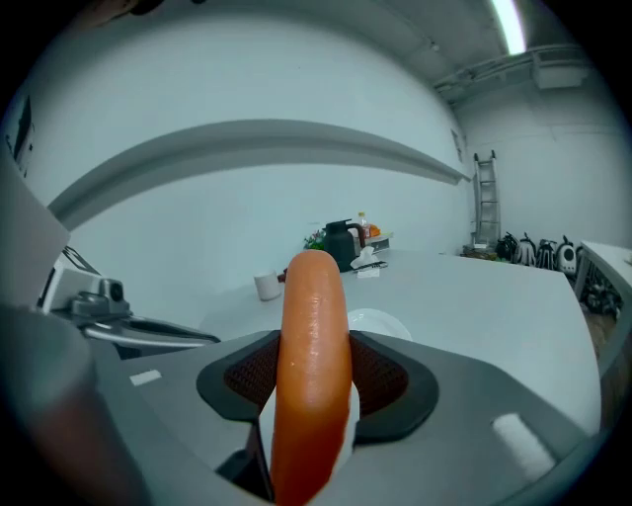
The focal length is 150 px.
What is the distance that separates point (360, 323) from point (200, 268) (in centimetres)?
69.1

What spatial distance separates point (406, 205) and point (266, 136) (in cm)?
114.4

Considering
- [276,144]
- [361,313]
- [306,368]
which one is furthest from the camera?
[276,144]

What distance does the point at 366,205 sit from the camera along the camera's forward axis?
0.937 m

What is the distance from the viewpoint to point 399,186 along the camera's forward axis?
106.8cm

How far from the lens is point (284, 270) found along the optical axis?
732 millimetres

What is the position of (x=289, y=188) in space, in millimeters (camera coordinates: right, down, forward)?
(-136, -339, 720)

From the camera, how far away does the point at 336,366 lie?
3.25 inches

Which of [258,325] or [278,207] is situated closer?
[258,325]

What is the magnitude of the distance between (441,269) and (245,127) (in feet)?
3.215

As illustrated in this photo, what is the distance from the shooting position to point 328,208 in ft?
2.697

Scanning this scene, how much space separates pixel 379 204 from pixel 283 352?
3.602 ft

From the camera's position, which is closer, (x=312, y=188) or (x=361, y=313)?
(x=361, y=313)

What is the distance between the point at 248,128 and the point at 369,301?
83.7 centimetres

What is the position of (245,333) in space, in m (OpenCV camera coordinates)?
(-0.175, 0.196, 0.324)

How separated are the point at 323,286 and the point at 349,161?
98.8cm

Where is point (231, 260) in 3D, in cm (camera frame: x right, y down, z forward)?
(-39.5, 2.8, 64.0)

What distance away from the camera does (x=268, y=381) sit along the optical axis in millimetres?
77

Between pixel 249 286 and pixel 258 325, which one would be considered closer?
pixel 258 325

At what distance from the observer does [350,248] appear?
60.7cm

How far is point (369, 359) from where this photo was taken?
74mm

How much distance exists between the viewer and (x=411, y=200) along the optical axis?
114.6 centimetres

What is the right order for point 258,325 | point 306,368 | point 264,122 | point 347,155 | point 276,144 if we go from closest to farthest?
1. point 306,368
2. point 258,325
3. point 264,122
4. point 276,144
5. point 347,155
